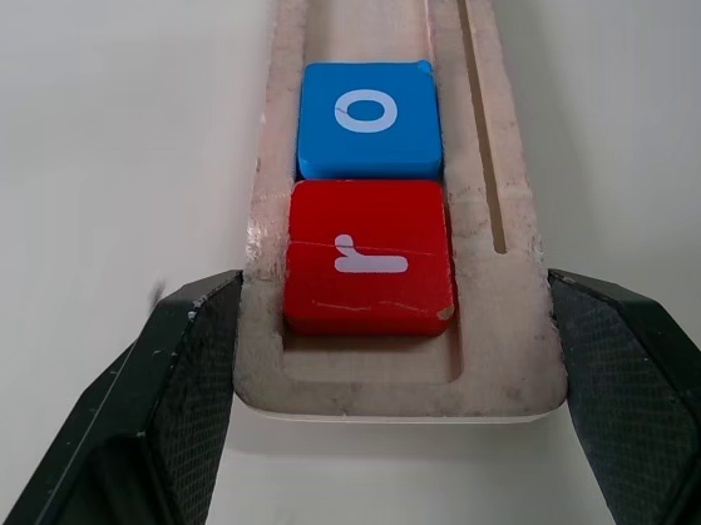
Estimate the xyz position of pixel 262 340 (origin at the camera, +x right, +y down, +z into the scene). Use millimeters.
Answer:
(-17, 15, 93)

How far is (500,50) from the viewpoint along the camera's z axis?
12.8cm

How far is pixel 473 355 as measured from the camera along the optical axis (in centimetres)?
9.3

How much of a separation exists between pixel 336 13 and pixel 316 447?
0.384 ft

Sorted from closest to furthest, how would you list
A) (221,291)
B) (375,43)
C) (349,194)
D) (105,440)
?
1. (105,440)
2. (221,291)
3. (349,194)
4. (375,43)

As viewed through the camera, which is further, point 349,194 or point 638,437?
point 349,194

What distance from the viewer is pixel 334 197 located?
4.09 inches

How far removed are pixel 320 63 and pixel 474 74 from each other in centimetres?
4.0

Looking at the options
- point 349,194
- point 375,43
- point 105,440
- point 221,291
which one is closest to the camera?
point 105,440

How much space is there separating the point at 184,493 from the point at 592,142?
4.90 inches

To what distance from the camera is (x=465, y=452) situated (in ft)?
0.331

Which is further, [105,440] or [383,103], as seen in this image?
[383,103]

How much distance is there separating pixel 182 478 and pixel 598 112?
0.133 meters

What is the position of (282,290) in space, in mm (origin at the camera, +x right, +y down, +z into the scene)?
(-13, 5, 99)

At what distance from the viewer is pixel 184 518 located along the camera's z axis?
0.222 feet

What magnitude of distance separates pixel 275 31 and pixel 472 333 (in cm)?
9.6

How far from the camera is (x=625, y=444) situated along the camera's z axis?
0.238 feet

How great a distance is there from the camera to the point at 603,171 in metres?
0.126

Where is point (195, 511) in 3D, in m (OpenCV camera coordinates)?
(-0.022, 0.036, 0.071)

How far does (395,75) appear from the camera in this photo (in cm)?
11.9

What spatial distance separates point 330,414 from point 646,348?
0.051 metres

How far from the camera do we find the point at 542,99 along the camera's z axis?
13.7cm

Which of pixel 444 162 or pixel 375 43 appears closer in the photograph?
pixel 444 162
